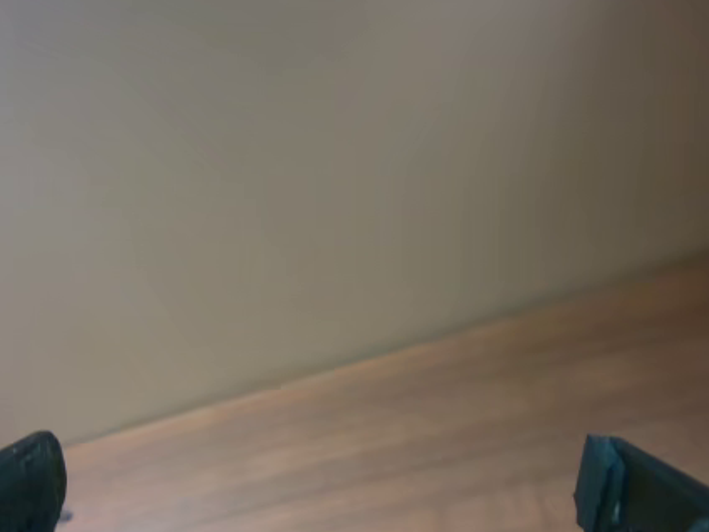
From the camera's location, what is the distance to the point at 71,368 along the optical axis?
863 mm

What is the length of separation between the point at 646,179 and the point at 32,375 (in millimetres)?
981

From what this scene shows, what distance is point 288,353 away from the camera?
34.23 inches

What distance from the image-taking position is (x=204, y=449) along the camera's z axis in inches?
32.12

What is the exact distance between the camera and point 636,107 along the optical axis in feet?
2.301

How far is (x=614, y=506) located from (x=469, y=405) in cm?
65.3

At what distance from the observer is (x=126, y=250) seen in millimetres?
762

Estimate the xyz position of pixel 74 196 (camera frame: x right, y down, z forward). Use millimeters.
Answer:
(-381, -95, 717)

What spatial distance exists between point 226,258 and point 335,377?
0.253 metres

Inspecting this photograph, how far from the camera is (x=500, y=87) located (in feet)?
2.228

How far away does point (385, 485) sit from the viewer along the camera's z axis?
2.154 ft

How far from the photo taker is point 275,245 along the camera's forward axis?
2.527 feet

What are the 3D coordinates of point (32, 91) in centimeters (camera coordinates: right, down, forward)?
(-39.8, -21.6, 64.5)

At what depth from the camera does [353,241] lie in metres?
0.774

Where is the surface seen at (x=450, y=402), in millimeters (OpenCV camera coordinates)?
(128, 182, 733)

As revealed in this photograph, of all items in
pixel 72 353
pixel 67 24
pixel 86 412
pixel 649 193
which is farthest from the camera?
pixel 86 412

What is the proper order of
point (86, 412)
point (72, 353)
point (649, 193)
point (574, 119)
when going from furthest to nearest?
point (86, 412), point (72, 353), point (649, 193), point (574, 119)

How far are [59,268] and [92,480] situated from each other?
34.6 centimetres

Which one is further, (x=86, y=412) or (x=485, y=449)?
(x=86, y=412)

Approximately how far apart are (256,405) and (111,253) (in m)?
0.324

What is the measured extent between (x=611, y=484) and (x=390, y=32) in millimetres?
630

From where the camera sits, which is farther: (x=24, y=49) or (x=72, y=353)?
(x=72, y=353)
